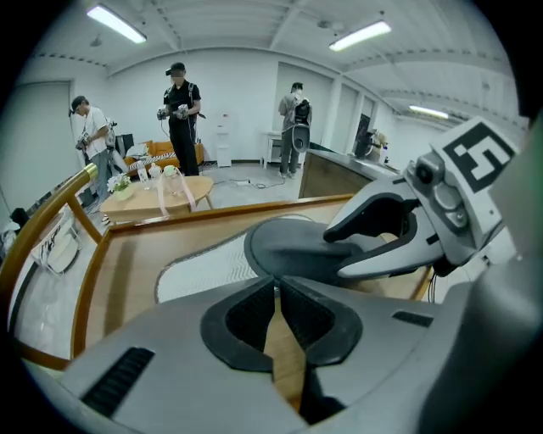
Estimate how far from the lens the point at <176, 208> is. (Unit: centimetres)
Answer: 63.1
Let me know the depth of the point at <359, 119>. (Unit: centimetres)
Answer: 284.8
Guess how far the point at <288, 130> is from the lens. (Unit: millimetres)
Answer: 1873
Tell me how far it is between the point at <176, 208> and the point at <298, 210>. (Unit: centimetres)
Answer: 71.1
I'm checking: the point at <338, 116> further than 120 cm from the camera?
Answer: yes
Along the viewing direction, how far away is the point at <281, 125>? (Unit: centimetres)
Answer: 265.1
